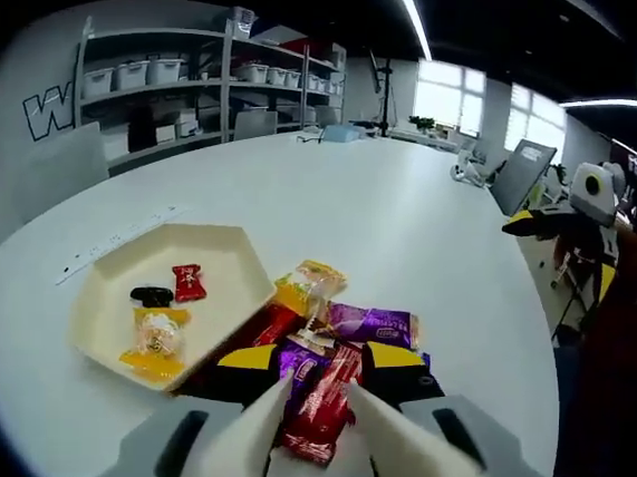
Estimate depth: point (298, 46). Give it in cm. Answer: about 295 cm
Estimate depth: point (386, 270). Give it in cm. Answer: about 26 cm
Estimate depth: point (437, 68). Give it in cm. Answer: about 376 cm
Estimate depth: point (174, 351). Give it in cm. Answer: about 13 cm
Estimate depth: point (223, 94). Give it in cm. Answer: about 186 cm
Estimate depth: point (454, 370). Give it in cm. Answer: about 14 cm
